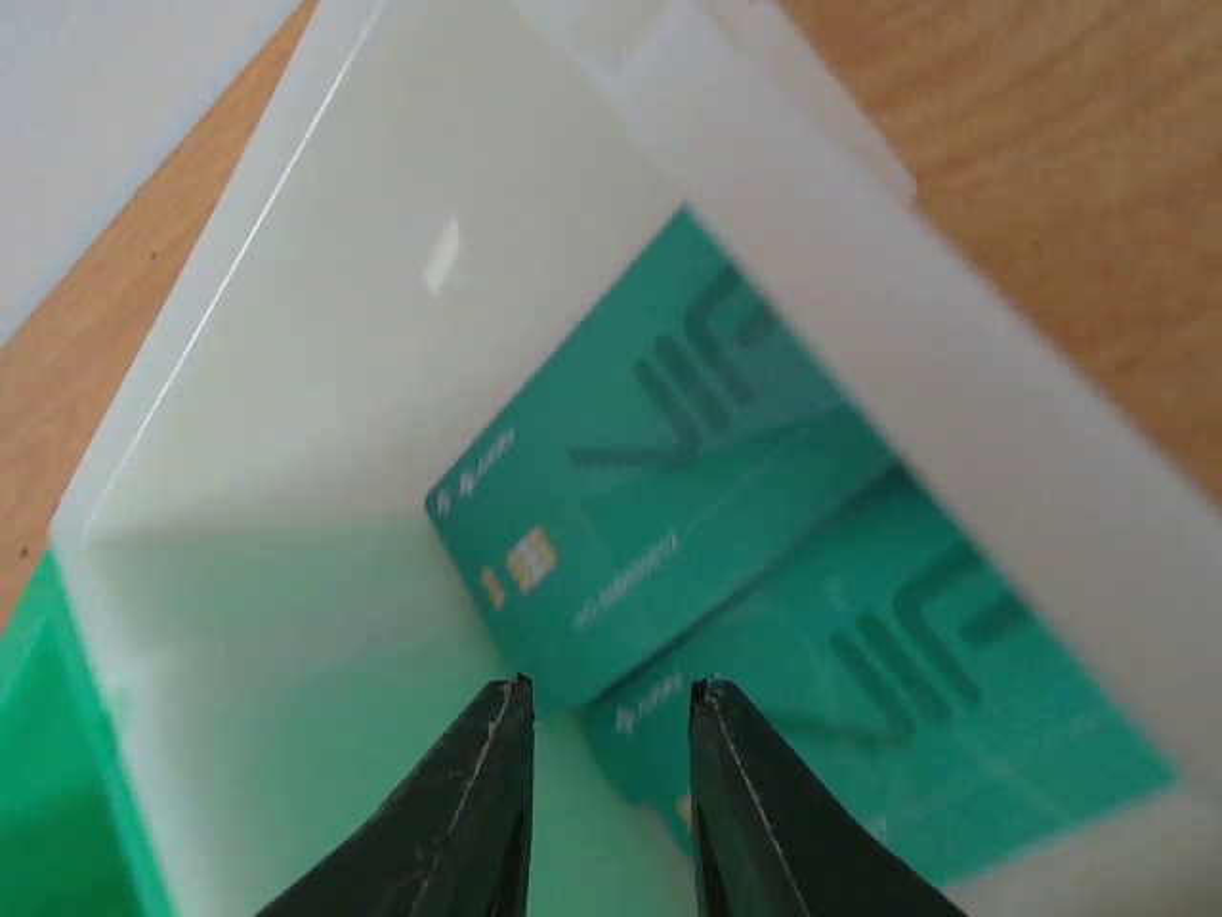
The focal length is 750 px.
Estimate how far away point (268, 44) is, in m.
0.219
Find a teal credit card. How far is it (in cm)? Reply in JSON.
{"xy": [680, 440], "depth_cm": 12.5}
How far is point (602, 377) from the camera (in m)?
0.134
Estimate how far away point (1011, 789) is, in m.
0.108
